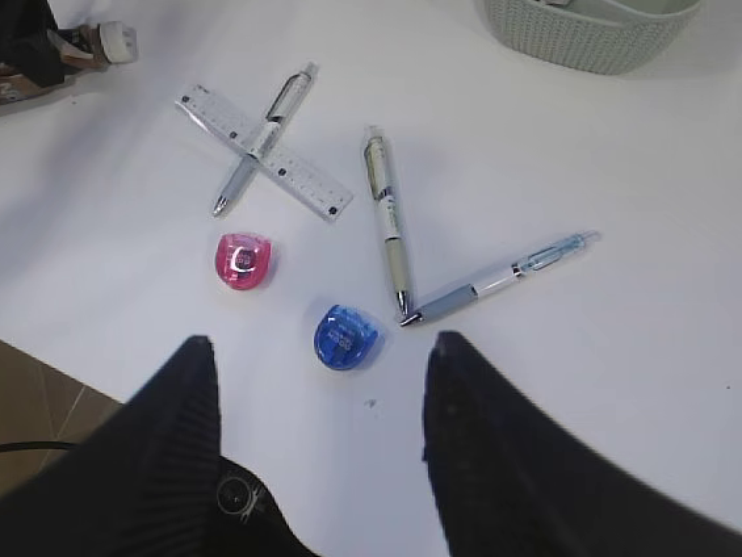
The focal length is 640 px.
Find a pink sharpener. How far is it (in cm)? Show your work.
Position in the image: (244, 254)
Edge pixels: (243, 234), (243, 289)
Span in the image = 289 − 234 = 55 px
Actual span ≈ 4.1 cm
Depth = focal length × actual span / span in the image = 640 × 4.1 / 55 = 47.7 cm
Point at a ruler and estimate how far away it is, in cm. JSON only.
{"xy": [206, 107], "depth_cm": 51.4}
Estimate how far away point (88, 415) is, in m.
1.210
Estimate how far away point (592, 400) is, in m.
0.416
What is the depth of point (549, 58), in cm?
49.8
